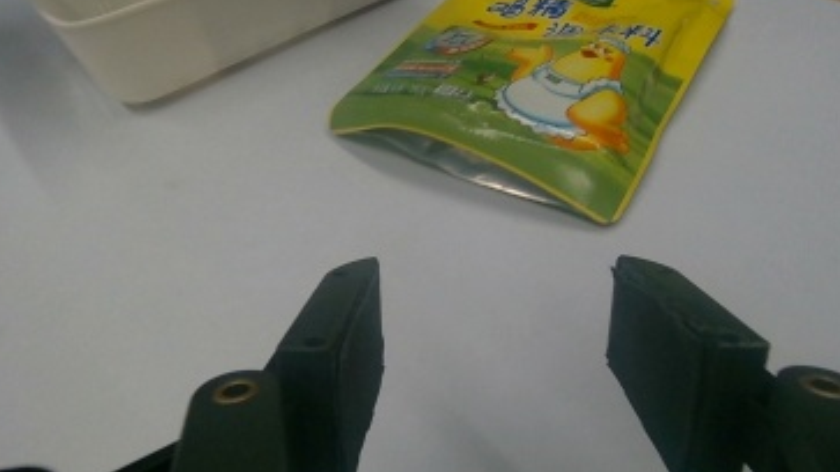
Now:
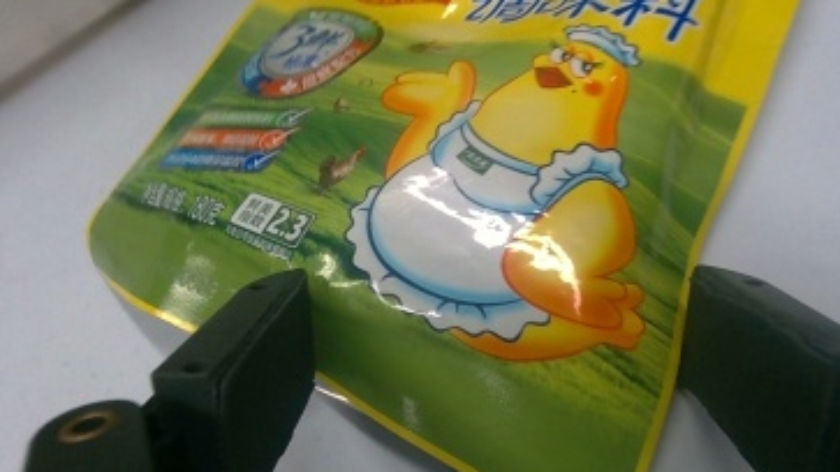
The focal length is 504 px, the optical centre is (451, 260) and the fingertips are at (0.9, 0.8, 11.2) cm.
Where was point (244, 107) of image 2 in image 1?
[428, 58]
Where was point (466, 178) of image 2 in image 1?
[549, 84]
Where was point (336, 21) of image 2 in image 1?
[472, 31]
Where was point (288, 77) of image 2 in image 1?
[452, 47]
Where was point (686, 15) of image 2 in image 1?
[654, 38]
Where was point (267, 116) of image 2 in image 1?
[443, 60]
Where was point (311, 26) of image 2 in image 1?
[459, 31]
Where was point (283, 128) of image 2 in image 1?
[454, 64]
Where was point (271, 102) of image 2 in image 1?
[444, 56]
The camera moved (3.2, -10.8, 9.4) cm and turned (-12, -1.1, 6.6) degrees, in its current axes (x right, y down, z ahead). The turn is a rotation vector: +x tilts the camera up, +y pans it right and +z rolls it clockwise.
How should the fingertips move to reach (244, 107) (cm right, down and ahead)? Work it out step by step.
Same point in image 1: (428, 58)
Lens distortion: small
With the camera's turn undone = (428, 58) rotated by (12, 1.1, -6.6) degrees = (403, -73)
Shift in y = -73 - 107 = -180 px
Pixels from centre = -73 - 260 = -333 px
Depth = (focal length * move down - pixels from centre * move ahead) / shift = (504 * (-10.8) - (-333) * 9.4) / (-180) = (-5443.2 - (-3130.2)) / (-180) = -2313 / (-180) = 12.8 cm
Right of the camera = (x - centre x) * depth / focal length = (244 - 451) * 12.8 / 504 = -5.3 cm
Down from the camera = (y - centre y) * depth / focal length = (107 - 260) * 12.8 / 504 = -3.9 cm
From the fingertips = (right, down, depth) - fingertips = (-5.3, -3.9, 12.8) - (0.9, 0.8, 11.2) = (-6.2, -4.7, 1.6) cm
Between the fingers? no
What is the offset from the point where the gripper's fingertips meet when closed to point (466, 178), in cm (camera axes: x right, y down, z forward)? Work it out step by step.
Same point in image 1: (549, 84)
Lens distortion: small
With the camera's turn undone = (549, 84) rotated by (12, 1.1, -6.6) degrees = (540, -59)
Shift in y = -59 - 178 = -237 px
Pixels from centre = -59 - 260 = -319 px
Depth = (focal length * move down - pixels from centre * move ahead) / shift = (504 * (-10.8) - (-319) * 9.4) / (-237) = (-5443.2 - (-2998.6)) / (-237) = -2444.6 / (-237) = 10.3 cm
Right of the camera = (x - centre x) * depth / focal length = (466 - 451) * 10.3 / 504 = 0.3 cm
Down from the camera = (y - centre y) * depth / focal length = (178 - 260) * 10.3 / 504 = -1.7 cm
From the fingertips = (right, down, depth) - fingertips = (0.3, -1.7, 10.3) - (0.9, 0.8, 11.2) = (-0.6, -2.5, -0.9) cm
Between the fingers? no
